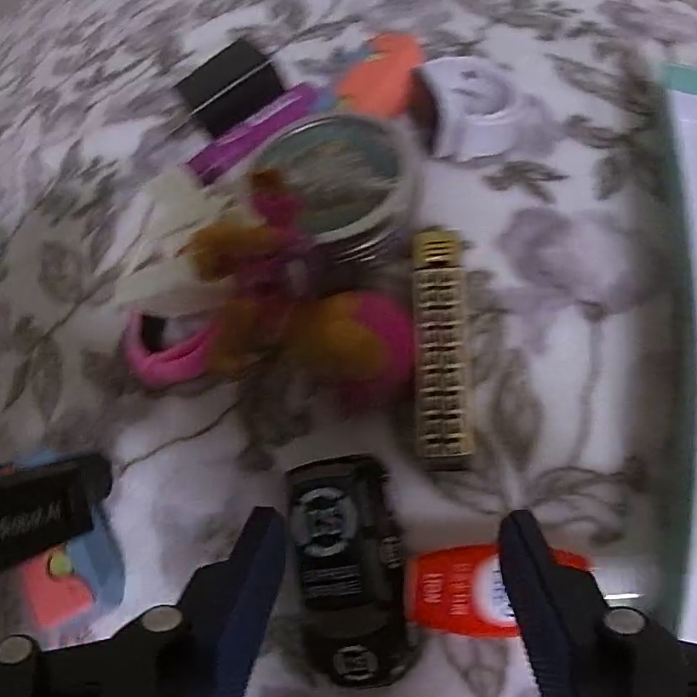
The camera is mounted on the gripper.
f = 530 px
Q1. Measuring each object's horizontal distance from the right edge of the image, which is closer, the block located at (70,573) or the black toy car?
A1. the black toy car

Q2. If the camera image is displayed rotated a half-turn, which side, left or right, would the block located at (70,573) be on relative to the orange glue bottle located at (467,595)?
A2. right

Q3. If this photo were printed on thin paper and viewed from the front, which side would the orange glue bottle located at (467,595) be on, right or left?
A3. right

